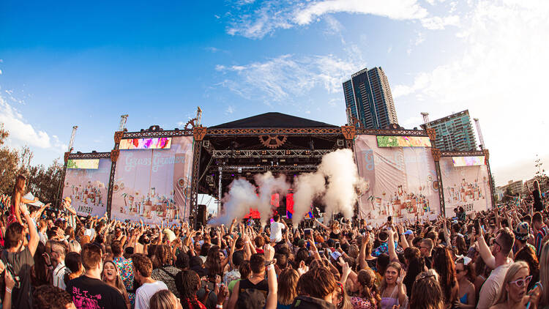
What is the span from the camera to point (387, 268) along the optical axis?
3086 mm

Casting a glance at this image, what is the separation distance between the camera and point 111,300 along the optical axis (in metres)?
2.53

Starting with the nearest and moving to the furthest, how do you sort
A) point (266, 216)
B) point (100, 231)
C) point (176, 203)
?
point (100, 231), point (176, 203), point (266, 216)

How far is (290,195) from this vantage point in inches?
940

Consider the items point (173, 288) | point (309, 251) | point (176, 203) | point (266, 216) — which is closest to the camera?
point (173, 288)

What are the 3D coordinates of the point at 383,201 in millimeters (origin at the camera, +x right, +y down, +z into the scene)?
(7025, 3051, 18469)

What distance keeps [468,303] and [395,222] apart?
52.2 ft

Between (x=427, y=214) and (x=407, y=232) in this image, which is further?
(x=427, y=214)

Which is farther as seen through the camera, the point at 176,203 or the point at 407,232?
the point at 176,203

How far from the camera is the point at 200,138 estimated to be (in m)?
18.5

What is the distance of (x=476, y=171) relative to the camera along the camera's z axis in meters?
20.3

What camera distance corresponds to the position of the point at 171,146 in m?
19.0

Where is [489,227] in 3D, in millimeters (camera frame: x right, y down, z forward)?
(5063, 1716, 6734)

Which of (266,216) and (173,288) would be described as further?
(266,216)

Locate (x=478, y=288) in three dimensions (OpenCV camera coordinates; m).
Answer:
(2.23, 1.46, 3.13)

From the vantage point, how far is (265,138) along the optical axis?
1925cm

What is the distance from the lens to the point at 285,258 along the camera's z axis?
3.89 metres

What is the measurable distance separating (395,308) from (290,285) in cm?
93

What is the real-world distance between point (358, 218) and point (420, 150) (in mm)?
6718

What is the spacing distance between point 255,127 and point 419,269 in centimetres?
1555

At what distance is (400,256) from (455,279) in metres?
1.50

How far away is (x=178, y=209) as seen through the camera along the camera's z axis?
18000mm

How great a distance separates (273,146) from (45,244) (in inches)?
611
